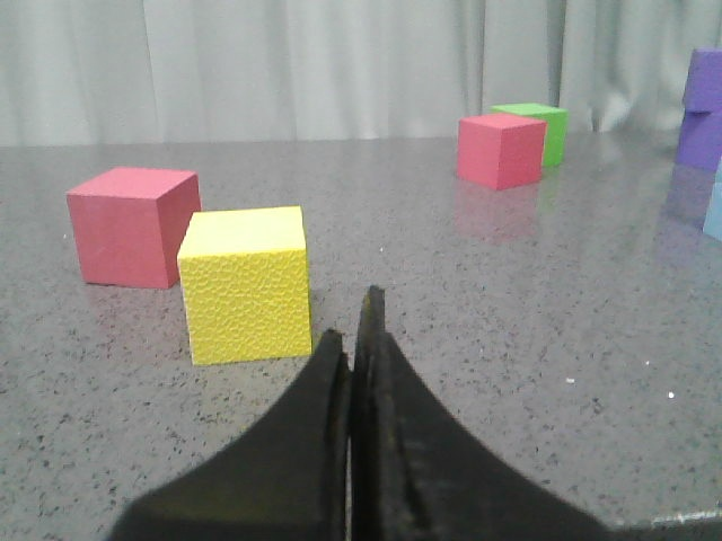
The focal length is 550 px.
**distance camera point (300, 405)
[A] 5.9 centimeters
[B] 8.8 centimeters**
B

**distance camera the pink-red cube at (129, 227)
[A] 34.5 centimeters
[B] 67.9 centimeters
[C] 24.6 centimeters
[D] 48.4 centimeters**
A

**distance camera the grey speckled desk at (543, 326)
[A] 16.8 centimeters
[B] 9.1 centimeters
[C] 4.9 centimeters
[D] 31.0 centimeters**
D

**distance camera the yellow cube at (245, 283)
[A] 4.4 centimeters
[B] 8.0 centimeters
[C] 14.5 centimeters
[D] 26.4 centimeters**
D

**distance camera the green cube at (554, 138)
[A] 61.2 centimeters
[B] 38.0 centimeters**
A

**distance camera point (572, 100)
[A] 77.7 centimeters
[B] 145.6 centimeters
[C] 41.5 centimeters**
A

